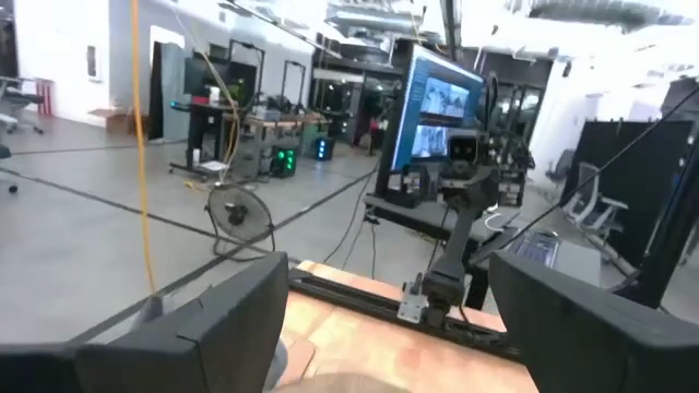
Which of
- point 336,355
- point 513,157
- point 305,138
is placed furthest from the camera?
point 305,138

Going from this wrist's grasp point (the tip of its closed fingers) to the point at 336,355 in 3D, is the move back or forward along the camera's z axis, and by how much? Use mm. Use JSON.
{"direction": "forward", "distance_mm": 570}

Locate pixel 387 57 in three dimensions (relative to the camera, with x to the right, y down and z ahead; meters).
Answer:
(0.617, -2.534, 6.249)

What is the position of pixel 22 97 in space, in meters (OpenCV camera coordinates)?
(-5.090, -1.583, 5.402)

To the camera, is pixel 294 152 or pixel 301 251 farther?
pixel 294 152

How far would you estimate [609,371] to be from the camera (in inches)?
2.44

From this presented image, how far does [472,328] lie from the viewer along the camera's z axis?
31.96 inches

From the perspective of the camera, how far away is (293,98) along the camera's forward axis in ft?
20.493

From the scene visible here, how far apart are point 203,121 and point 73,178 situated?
1654 millimetres

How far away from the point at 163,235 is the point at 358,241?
179.3 centimetres

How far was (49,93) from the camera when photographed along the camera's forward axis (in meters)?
5.602

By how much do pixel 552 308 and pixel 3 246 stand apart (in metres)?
3.319

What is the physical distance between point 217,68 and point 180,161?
1428mm

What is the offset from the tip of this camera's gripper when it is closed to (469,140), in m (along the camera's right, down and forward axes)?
(0.173, -0.113, 0.443)

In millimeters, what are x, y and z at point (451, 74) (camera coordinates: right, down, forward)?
(377, -477, 1339)

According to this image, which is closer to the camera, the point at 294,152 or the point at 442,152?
the point at 442,152

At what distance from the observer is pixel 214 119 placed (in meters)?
4.883

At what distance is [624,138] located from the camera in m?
4.346

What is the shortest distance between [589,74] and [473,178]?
5732 mm

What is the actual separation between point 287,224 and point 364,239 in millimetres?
825

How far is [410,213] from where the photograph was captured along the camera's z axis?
48.34 inches

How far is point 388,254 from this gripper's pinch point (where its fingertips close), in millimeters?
3396

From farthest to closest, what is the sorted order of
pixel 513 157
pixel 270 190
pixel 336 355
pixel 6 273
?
pixel 270 190
pixel 6 273
pixel 336 355
pixel 513 157

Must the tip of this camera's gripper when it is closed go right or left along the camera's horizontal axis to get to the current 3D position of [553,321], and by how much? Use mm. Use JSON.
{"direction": "right", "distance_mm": 34}

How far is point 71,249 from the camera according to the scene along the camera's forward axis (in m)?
2.474

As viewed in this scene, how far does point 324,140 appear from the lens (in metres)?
6.611

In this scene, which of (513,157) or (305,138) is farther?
(305,138)
